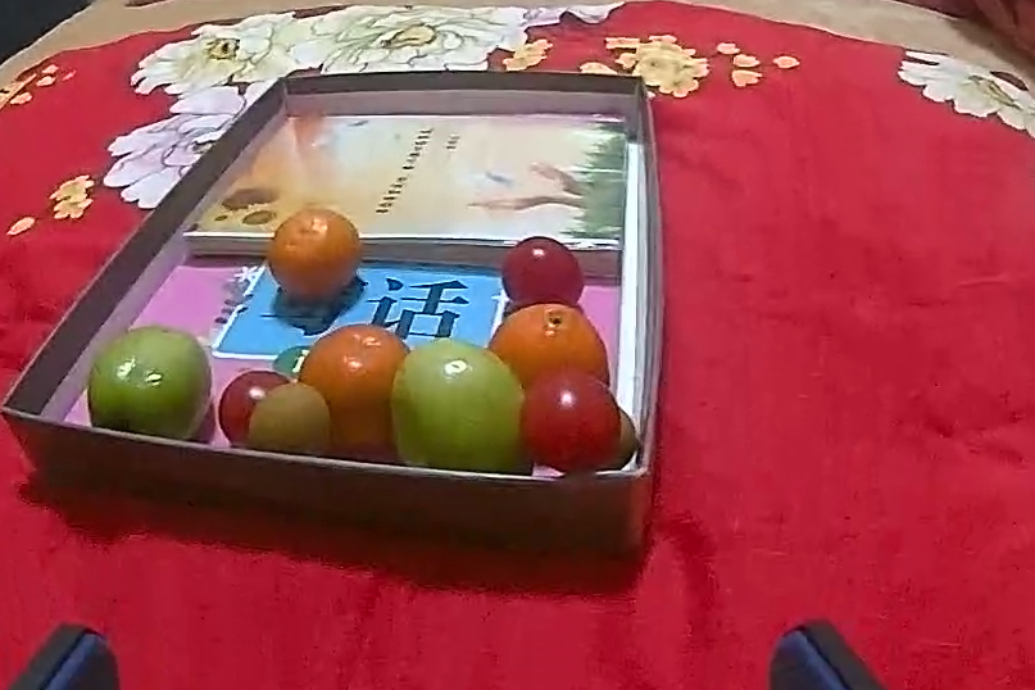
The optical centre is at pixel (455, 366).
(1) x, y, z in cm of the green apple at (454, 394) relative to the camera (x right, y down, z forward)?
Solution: [0.1, -0.3, 22.5]
